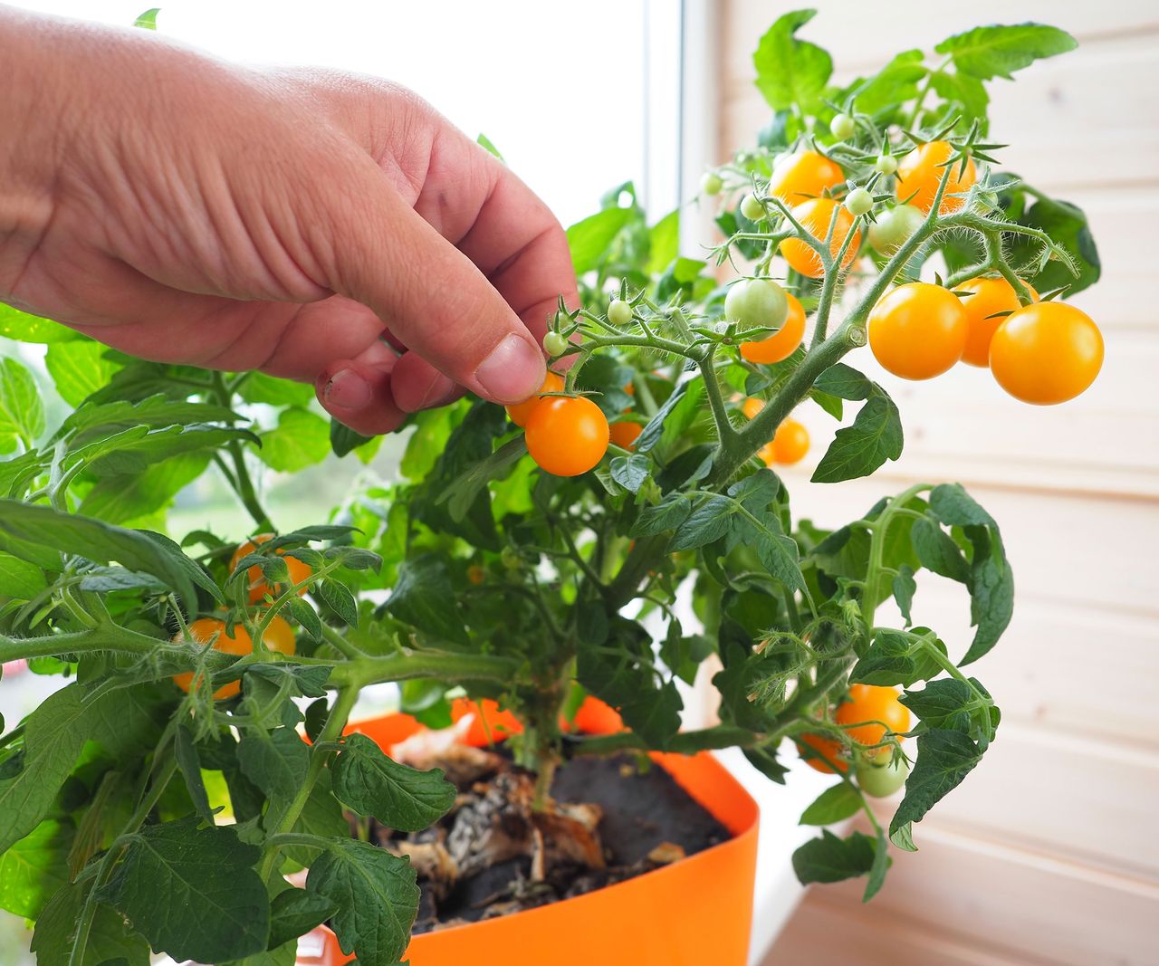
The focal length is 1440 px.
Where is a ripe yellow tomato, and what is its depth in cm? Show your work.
Position in the image: (1046, 353)
Endpoints: (990, 365), (1101, 340)
Apparent size = √((1101 - 990)² + (365 - 340)²) = 114 px
Actual size ≈ 2.5 cm
Depth = focal length · actual size / apparent size = 1440 · 2.5 / 114 = 31.6 cm
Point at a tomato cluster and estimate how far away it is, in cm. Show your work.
Position in the image: (914, 308)
Endpoints: (715, 176), (1094, 377)
Apparent size = √((1094 - 715)² + (377 - 176)²) = 429 px
Actual size ≈ 9.9 cm
Depth = focal length · actual size / apparent size = 1440 · 9.9 / 429 = 33.2 cm
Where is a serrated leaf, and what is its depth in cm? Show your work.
Position in the image: (193, 891)
Endpoints: (124, 856), (268, 932)
Apparent size = √((268 - 124)² + (932 - 856)²) = 163 px
Actual size ≈ 3.4 cm
Depth = focal length · actual size / apparent size = 1440 · 3.4 / 163 = 30.0 cm
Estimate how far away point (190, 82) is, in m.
0.34
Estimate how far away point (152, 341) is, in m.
0.42
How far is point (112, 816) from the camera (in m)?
0.38
